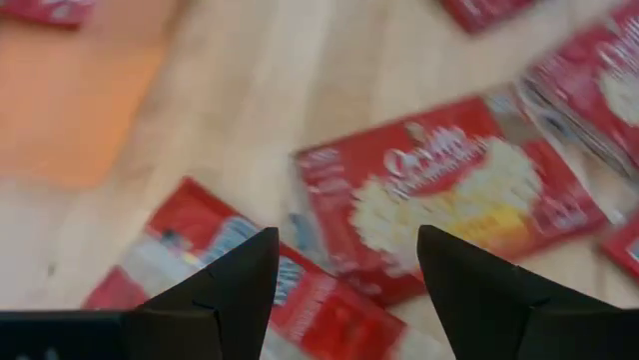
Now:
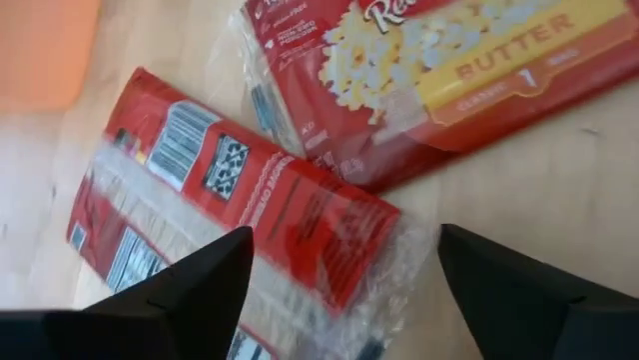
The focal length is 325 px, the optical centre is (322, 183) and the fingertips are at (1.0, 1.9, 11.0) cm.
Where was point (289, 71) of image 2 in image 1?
[327, 212]
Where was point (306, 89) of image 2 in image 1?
[340, 228]
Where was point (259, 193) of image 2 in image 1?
[308, 304]
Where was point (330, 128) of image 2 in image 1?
[358, 259]
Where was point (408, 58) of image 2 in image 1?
[411, 223]
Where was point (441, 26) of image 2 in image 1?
[431, 207]
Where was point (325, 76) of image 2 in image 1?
[355, 222]
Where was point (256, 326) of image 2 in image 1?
out of view
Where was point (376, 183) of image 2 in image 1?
[387, 301]
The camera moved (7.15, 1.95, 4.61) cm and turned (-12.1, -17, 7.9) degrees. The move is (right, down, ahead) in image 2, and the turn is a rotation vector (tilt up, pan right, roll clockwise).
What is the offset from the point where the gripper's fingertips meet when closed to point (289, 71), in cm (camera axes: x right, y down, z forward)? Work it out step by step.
Same point in image 1: (327, 212)
Lens distortion: small
With the camera's turn undone = (327, 212) rotated by (12.1, 17, -7.9) degrees = (426, 134)
Parallax in x = 426 - 289 = 137 px
Pixels from centre = 426 - 322 = 104 px
Depth = (focal length * move right - pixels from centre * move ahead) / parallax = (325 * 7.15 - 104 * 4.61) / 137 = (2323.75 - 479.44) / 137 = 1844.31 / 137 = 13.5 cm
Right of the camera = (x - centre x) * depth / focal length = (289 - 322) * 13.5 / 325 = -1.4 cm
Down from the camera = (y - centre y) * depth / focal length = (71 - 183) * 13.5 / 325 = -4.7 cm
Offset = (right, down, depth) - fingertips = (-1.4, -4.7, 13.5) - (1.0, 1.9, 11.0) = (-2.4, -6.6, 2.5) cm
If I closed now, would that point be between the fingertips? no
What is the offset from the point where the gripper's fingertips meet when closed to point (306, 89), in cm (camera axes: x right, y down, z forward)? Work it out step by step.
Same point in image 1: (340, 228)
Lens distortion: small
With the camera's turn undone = (340, 228) rotated by (12.1, 17, -7.9) degrees = (443, 149)
Parallax in x = 443 - 306 = 137 px
Pixels from centre = 443 - 322 = 121 px
Depth = (focal length * move right - pixels from centre * move ahead) / parallax = (325 * 7.15 - 121 * 4.61) / 137 = (2323.75 - 557.81) / 137 = 1765.94 / 137 = 12.9 cm
Right of the camera = (x - centre x) * depth / focal length = (306 - 322) * 12.9 / 325 = -0.6 cm
Down from the camera = (y - centre y) * depth / focal length = (89 - 183) * 12.9 / 325 = -3.7 cm
Offset = (right, down, depth) - fingertips = (-0.6, -3.7, 12.9) - (1.0, 1.9, 11.0) = (-1.6, -5.6, 1.9) cm
If I closed now, would that point be between the fingertips? no
